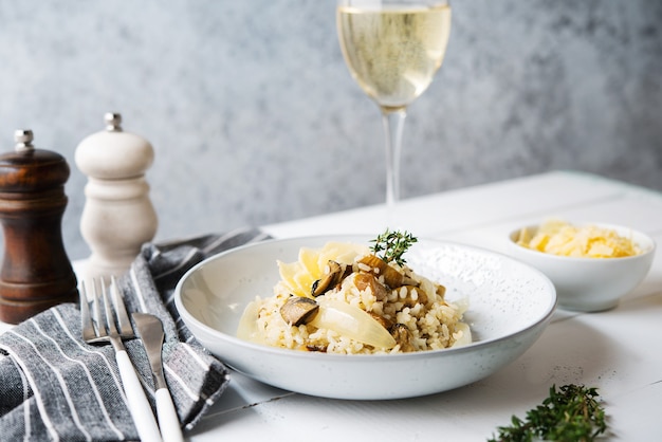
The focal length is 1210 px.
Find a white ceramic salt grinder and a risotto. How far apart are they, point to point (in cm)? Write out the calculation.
White ceramic salt grinder: at (115, 198), depth ≈ 97.4 cm
Risotto: at (353, 306), depth ≈ 75.2 cm
Gap in the image plane ≈ 20.1 cm
Depth gap = 97.4 − 75.2 = 22.2 cm
Total distance = √(gap in the image plane² + depth gap²) = √(20.1² + 22.2²) = 29.9 cm
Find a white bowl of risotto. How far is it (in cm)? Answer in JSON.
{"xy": [365, 353], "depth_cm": 74.7}
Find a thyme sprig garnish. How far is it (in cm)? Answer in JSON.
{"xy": [392, 245], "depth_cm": 80.9}
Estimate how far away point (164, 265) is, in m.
0.957
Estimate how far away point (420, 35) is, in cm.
96.8
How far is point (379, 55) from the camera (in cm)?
97.5
